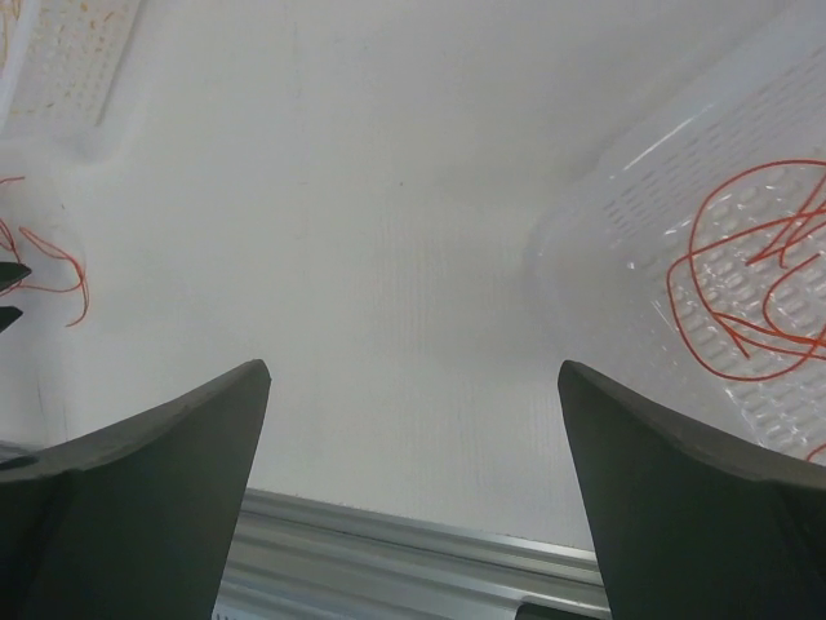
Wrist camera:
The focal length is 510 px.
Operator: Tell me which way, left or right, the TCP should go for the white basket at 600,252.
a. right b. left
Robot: a. right
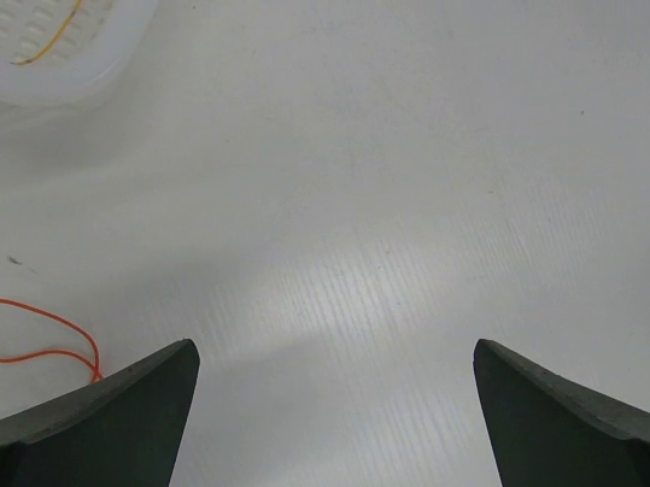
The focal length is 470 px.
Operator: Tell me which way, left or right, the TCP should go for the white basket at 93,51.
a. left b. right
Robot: a. left
